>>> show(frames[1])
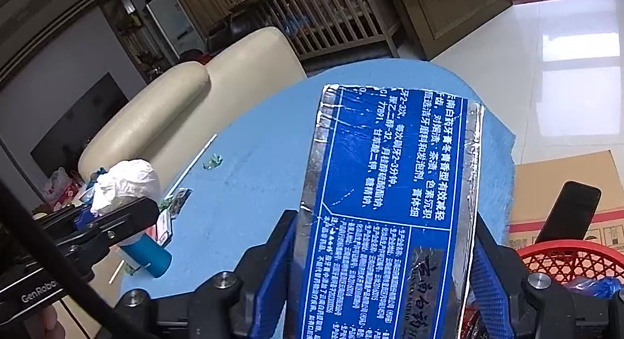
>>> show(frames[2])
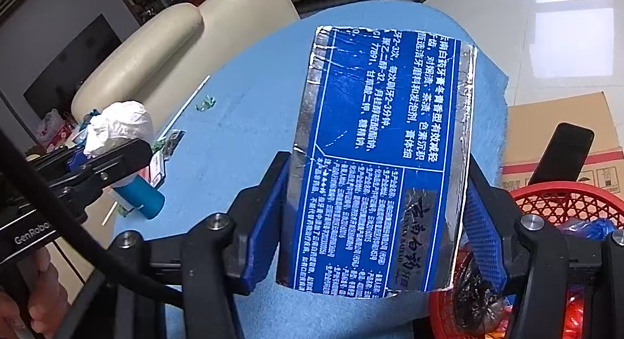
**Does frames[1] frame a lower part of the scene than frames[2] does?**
No.

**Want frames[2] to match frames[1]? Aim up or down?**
Up.

